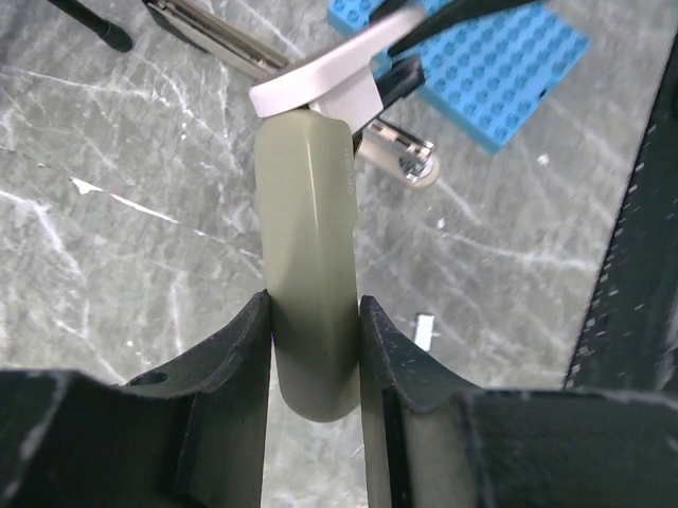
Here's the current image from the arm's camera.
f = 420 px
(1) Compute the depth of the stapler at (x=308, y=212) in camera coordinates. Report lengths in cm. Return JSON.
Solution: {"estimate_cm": 12.2}
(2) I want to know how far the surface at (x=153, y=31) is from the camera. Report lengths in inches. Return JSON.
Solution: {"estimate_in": 14.4}
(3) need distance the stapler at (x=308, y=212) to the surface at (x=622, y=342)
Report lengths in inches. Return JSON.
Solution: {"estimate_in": 12.5}
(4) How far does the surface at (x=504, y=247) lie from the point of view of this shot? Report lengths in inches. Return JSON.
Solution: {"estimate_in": 13.3}
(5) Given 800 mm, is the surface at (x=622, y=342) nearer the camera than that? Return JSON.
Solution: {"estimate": true}
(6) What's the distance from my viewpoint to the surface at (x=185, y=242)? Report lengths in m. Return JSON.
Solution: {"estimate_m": 0.333}
